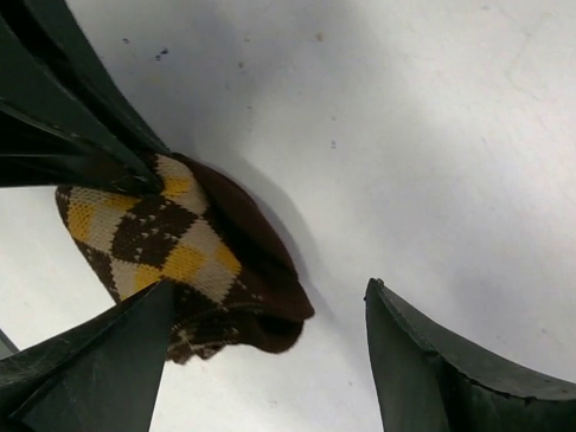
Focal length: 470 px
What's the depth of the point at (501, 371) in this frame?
7.9 cm
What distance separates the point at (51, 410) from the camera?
7.3 cm
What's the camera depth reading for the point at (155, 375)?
13.0 cm
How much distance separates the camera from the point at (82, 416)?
8.4 cm
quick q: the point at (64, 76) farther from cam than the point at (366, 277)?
no
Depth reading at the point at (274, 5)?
17.3 cm
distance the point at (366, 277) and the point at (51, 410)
14.6 cm
